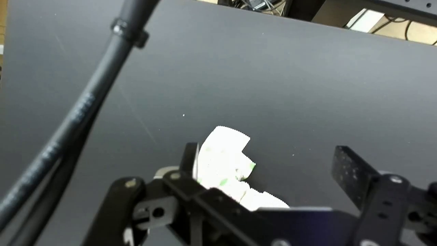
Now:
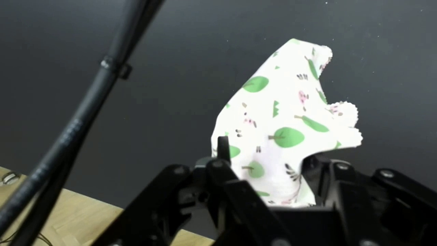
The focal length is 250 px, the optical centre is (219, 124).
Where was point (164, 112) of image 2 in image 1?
out of view
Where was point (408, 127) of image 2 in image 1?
out of view
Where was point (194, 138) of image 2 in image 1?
out of view
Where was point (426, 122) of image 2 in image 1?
out of view
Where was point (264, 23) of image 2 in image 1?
[305, 187]
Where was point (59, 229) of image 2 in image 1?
out of view
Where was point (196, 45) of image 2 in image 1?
hidden
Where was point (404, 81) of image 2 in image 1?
out of view
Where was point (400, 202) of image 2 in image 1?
on the gripper
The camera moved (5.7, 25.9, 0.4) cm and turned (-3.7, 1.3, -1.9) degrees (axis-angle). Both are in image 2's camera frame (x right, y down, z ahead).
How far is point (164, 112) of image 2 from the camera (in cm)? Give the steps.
Match in image 1: out of view, so can't triangulate
Depth ≈ 48.9 cm
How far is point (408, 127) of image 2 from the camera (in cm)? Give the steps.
Match in image 1: out of view, so can't triangulate
Depth ≈ 43.8 cm
